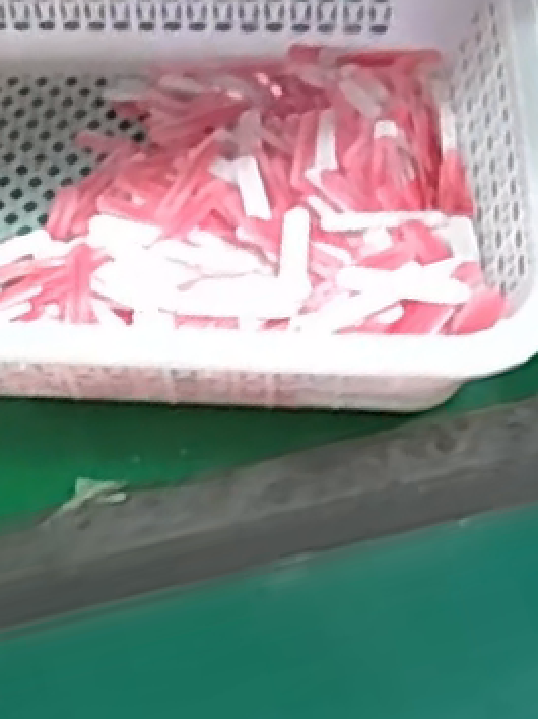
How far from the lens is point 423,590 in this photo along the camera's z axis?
0.44 meters

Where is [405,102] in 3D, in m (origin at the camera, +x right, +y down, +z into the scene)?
(0.062, -0.118, 0.549)

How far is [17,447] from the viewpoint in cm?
48.9

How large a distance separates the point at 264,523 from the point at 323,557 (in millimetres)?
25

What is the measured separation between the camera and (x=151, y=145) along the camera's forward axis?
560 mm

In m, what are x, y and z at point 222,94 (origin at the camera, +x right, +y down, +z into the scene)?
(-0.023, -0.128, 0.570)

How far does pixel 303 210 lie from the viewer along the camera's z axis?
1.641ft

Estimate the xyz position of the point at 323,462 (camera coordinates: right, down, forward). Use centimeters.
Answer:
(2.0, 3.9, 46.8)

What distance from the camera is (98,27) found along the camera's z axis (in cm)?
59.0

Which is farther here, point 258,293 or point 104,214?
point 104,214

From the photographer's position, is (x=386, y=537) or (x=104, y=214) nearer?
(x=386, y=537)

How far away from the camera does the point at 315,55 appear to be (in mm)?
592

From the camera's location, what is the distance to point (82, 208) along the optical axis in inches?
21.18

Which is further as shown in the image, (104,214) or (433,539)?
(104,214)

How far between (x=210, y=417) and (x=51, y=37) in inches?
9.26

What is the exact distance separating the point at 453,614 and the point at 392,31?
29.3cm

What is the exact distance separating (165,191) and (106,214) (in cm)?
2.8

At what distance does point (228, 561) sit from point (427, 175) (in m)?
0.19

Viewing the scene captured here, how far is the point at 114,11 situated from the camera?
584 mm

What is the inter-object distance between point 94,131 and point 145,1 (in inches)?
2.81

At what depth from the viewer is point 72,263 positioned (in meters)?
0.51
